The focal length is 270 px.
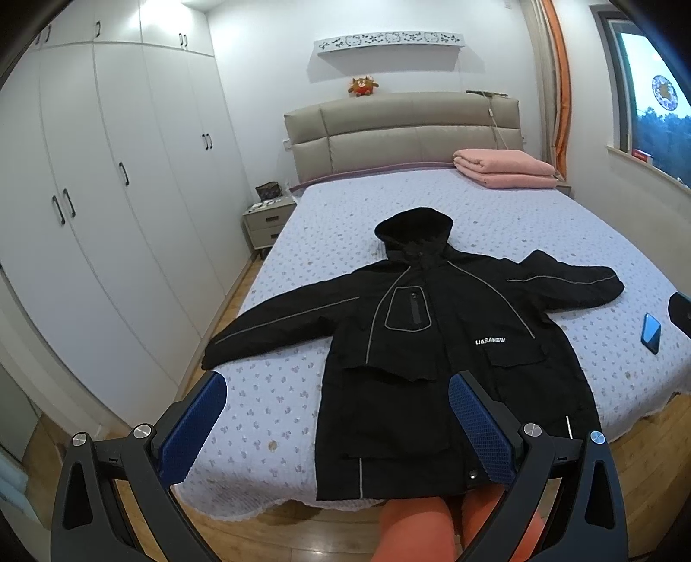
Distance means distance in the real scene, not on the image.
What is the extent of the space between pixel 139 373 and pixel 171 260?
2.184 ft

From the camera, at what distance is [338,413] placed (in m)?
0.454

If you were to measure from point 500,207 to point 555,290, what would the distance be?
0.726 meters

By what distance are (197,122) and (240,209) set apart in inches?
34.95

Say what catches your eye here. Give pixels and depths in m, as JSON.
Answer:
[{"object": "black hooded jacket", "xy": [436, 346], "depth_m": 0.539}, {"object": "nightstand", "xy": [268, 225], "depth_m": 2.147}]

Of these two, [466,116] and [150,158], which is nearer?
[150,158]

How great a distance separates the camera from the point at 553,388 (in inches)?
14.62

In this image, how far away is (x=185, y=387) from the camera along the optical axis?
4.101 feet

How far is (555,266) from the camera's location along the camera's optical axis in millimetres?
647

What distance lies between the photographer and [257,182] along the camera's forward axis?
7.503 ft

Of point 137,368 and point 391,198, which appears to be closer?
point 137,368

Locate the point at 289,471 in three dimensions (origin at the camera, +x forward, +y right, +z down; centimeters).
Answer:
(39.3, -9.4, 31.9)

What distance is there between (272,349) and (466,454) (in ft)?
1.640

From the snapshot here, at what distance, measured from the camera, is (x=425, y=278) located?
742 mm

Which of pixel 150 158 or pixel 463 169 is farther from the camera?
pixel 463 169

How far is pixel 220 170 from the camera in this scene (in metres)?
1.815

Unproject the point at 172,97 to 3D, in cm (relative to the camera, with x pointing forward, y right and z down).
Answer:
(113.6, -114.5, -133.0)

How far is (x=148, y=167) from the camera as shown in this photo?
1.066m
